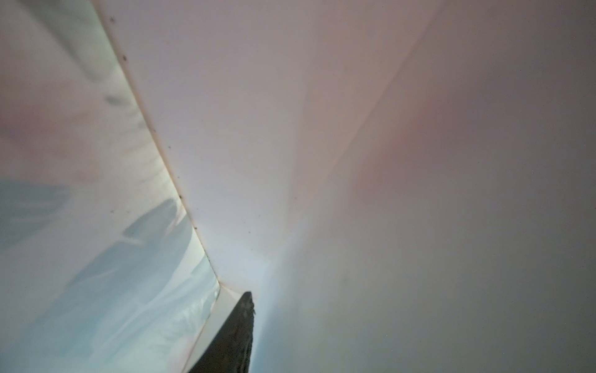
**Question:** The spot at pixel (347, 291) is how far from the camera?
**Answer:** 10.3 centimeters

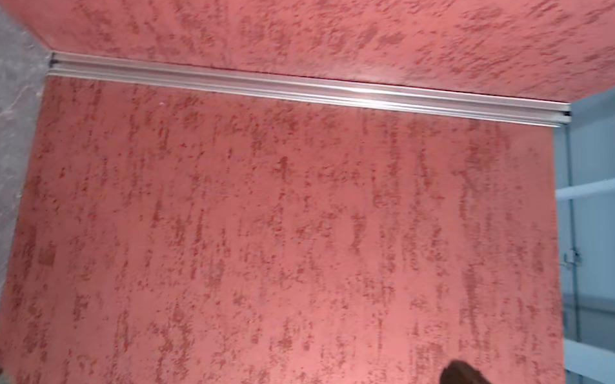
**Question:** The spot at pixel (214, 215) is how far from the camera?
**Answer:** 78.1 centimeters

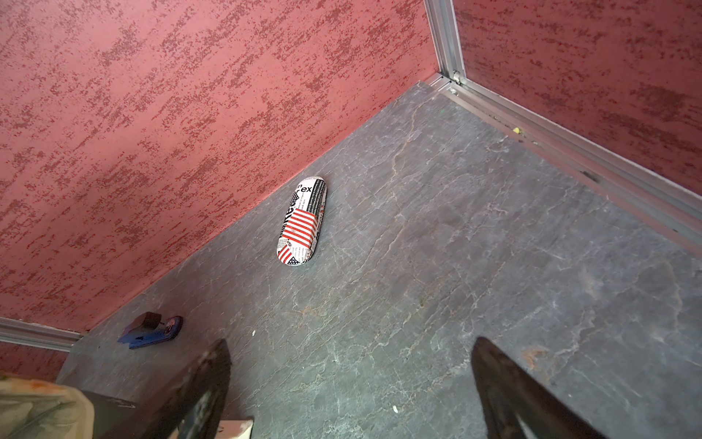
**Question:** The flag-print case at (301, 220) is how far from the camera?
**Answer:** 40.2 centimeters

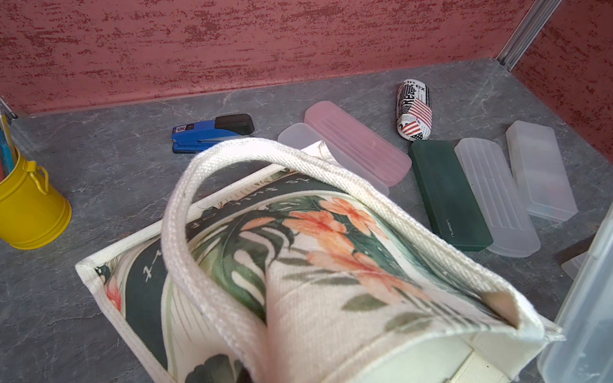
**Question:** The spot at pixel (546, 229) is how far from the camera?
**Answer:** 48.4 centimeters

